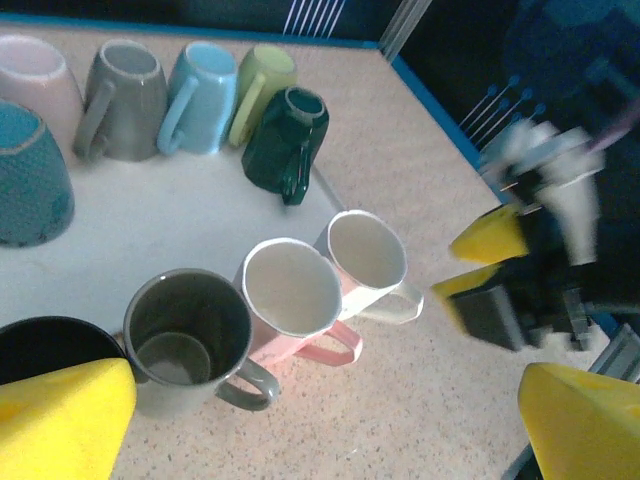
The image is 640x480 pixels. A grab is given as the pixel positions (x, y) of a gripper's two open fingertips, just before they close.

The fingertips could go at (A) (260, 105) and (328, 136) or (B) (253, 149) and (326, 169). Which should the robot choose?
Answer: A

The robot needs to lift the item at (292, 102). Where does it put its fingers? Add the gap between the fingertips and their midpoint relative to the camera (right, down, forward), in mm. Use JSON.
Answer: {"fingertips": [[259, 113], [327, 138]], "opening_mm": 82, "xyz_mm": [-29, -128, 440]}

